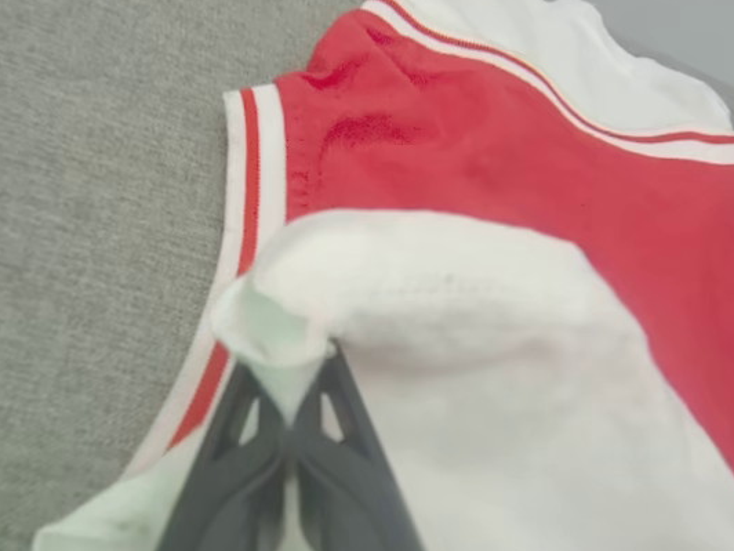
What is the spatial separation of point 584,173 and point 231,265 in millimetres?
119

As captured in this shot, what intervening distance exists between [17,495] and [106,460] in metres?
0.016

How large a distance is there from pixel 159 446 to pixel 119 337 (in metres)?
0.024

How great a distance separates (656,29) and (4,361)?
539mm

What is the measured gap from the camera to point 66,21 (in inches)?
6.92

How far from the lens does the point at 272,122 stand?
0.173 m

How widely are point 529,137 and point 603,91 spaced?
83mm

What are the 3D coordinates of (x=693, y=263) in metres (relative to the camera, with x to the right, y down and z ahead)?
(0.099, -0.004, 0.212)

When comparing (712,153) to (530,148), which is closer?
(530,148)

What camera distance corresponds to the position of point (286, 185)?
166mm

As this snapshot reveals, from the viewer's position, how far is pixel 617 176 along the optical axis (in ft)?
0.719

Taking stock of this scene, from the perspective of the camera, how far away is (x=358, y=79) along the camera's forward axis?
0.638 feet

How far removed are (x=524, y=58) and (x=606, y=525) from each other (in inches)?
6.45

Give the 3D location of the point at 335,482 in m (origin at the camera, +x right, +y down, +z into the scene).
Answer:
(-0.004, 0.023, 0.075)

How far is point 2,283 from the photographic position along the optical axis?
5.03 inches

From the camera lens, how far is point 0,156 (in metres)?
0.144

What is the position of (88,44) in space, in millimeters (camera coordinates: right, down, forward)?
(-73, -60, 174)

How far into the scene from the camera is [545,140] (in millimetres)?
211

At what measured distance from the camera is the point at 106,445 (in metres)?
0.120
